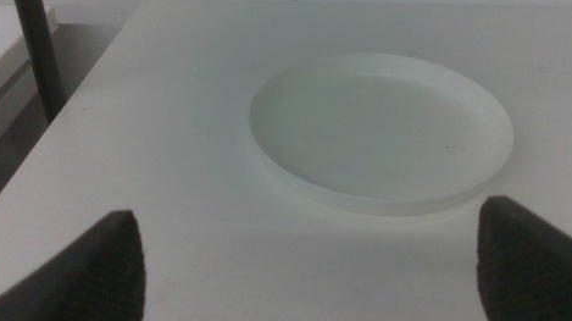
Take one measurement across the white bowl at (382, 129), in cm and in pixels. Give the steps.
Actual span: about 18.0 cm
Edge pixels: (251, 134), (514, 134)
Apparent span = 514 - 251 = 263 px
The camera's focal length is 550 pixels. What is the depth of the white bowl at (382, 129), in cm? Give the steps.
Depth = focal length * actual span / apparent span = 550 * 18.0 / 263 = 37.6 cm
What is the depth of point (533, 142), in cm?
39.8
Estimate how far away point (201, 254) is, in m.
0.307
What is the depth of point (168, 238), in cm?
31.8
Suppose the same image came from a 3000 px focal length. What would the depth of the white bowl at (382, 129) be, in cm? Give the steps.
Depth = focal length * actual span / apparent span = 3000 * 18.0 / 263 = 205.3 cm
